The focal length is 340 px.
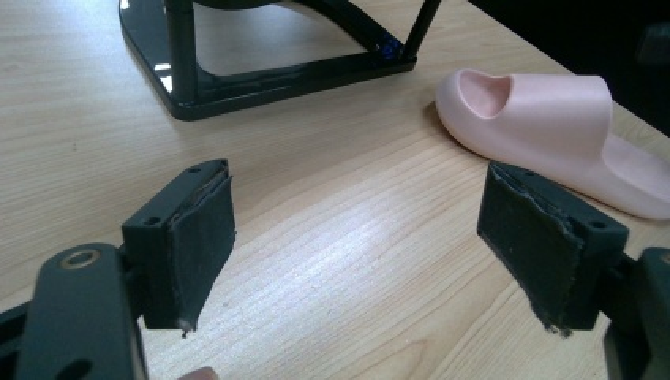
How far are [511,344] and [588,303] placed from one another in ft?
0.512

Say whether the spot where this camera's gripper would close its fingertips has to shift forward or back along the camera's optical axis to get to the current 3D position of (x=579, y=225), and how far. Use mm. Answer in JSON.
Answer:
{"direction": "back", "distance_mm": 35}

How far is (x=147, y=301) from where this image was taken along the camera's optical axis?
0.075m

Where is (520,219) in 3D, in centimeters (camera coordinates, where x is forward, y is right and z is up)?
(8.9, 4.8, -0.8)

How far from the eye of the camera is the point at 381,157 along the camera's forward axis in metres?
0.281

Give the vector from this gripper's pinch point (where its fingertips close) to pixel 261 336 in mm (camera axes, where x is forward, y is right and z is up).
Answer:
(64, -42, -78)

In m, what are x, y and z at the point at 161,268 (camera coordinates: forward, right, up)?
(0.072, -0.037, -0.016)

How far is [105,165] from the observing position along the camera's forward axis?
8.20 inches

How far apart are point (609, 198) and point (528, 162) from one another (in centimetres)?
8.4

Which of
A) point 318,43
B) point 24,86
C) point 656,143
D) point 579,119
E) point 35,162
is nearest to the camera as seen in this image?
point 35,162

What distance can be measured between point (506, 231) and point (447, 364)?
0.126 metres

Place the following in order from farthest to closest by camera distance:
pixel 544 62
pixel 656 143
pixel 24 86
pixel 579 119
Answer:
pixel 544 62, pixel 656 143, pixel 579 119, pixel 24 86

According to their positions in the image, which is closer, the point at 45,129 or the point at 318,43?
the point at 45,129

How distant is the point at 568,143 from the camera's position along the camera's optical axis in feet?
0.963

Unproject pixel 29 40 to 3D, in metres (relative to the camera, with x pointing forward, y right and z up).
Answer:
(0.259, -0.232, 0.114)

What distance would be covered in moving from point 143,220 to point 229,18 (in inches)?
13.37

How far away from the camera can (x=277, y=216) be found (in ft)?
0.716

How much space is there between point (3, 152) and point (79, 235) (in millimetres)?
75

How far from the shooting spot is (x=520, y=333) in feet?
0.696

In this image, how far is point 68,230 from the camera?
179mm

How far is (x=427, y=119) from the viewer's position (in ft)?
1.091

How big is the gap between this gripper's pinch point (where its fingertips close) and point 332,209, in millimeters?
127

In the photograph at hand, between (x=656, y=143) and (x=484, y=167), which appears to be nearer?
(x=484, y=167)

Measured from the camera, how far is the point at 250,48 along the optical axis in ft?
1.072

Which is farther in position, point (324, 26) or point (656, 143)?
point (656, 143)

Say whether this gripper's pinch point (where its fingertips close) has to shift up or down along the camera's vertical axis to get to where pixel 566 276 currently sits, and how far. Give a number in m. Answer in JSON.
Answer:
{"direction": "down", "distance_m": 0.023}
